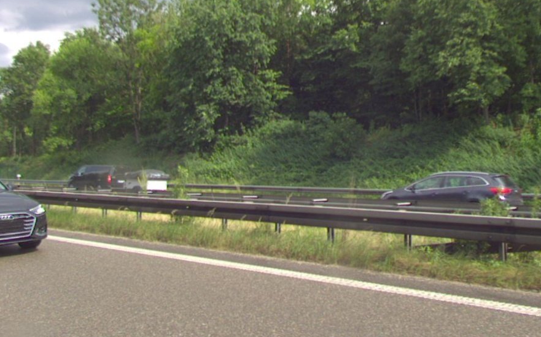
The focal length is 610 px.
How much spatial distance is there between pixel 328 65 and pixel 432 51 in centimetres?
2273

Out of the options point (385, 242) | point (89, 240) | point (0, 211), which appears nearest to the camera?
point (385, 242)

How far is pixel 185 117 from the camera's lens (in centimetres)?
5104

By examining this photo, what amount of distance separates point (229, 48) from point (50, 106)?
22437 millimetres

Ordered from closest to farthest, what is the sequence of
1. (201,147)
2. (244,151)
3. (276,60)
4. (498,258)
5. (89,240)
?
(498,258) < (89,240) < (244,151) < (201,147) < (276,60)

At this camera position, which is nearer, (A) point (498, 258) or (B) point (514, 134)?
(A) point (498, 258)

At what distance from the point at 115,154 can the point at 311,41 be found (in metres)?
23.1

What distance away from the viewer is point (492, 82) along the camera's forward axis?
33999 millimetres

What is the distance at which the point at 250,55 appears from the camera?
49387 mm

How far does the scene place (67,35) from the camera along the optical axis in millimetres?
72379

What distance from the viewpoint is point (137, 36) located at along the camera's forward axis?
55588mm

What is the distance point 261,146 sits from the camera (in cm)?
4804

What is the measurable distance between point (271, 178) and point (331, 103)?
13618mm

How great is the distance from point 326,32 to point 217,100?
11.8 meters

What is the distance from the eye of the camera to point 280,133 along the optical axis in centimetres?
4759

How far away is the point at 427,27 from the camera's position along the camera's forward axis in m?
35.8

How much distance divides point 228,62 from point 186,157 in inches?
349

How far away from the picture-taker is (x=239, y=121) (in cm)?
5515

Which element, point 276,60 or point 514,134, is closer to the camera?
point 514,134

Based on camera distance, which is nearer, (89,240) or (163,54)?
(89,240)

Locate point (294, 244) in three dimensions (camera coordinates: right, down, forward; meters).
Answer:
(0.37, 1.13, 9.39)

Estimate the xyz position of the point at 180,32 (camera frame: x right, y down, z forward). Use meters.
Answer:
(-7.24, -10.65, 49.02)

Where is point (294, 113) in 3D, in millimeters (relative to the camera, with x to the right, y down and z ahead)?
(2145, -4787, 54425)
